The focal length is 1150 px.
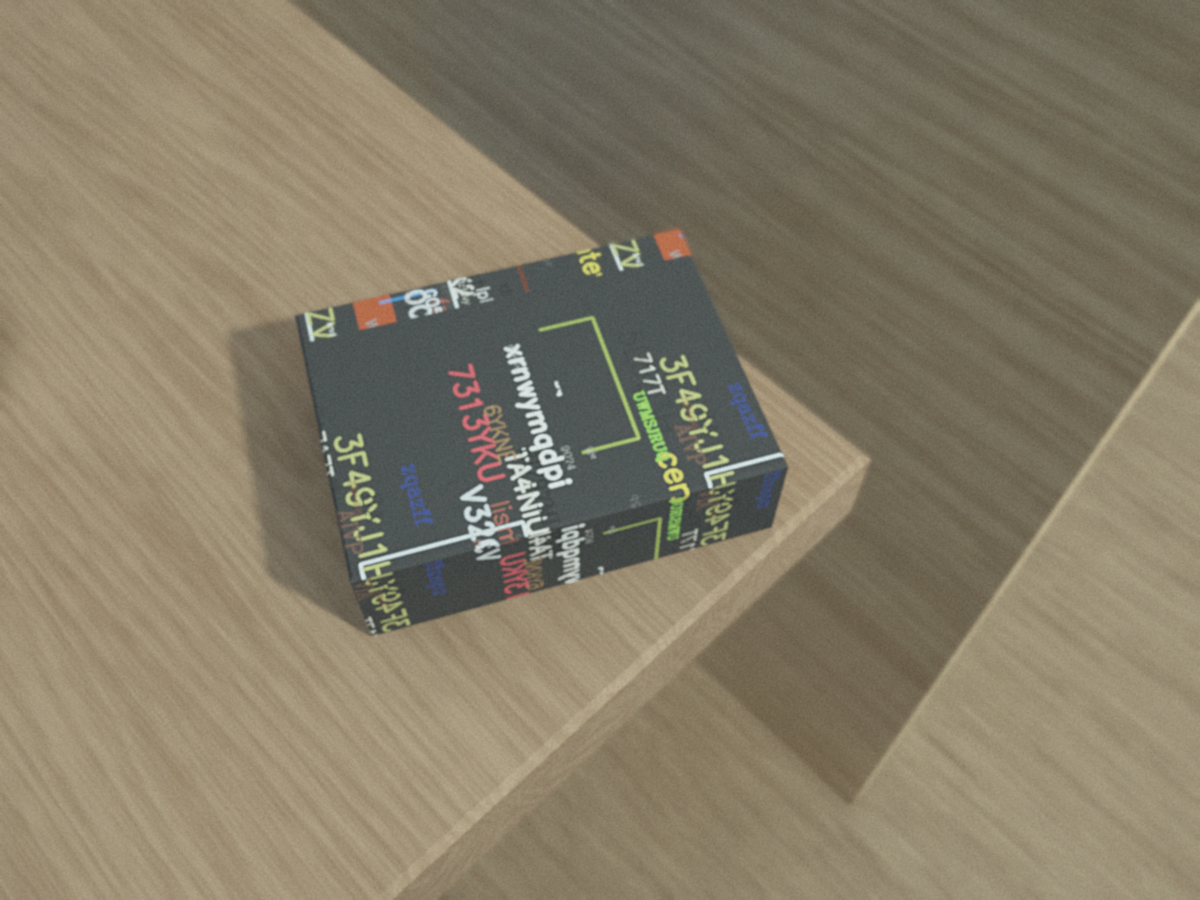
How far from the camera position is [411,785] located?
23.7 cm

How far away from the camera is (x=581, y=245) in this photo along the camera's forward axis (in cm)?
31.7

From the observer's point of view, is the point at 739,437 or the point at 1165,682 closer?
the point at 739,437

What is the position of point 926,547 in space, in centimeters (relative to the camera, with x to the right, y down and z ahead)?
(21.8, 6.5, 76.5)

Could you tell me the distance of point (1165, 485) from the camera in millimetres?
1361

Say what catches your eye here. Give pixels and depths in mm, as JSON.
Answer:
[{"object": "box", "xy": [534, 429], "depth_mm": 250}]

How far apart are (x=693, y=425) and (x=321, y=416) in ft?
0.267

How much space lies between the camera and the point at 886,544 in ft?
2.627

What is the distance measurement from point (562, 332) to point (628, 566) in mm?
56

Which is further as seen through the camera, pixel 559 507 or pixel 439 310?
pixel 439 310

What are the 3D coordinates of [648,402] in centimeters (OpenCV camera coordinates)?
(1.1, -1.1, 25.4)

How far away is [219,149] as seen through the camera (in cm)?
33.7

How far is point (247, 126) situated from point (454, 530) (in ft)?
0.564

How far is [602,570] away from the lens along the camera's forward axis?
0.261 m

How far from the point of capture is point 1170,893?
1113mm

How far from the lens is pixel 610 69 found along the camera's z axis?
0.708 metres

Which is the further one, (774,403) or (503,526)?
(774,403)
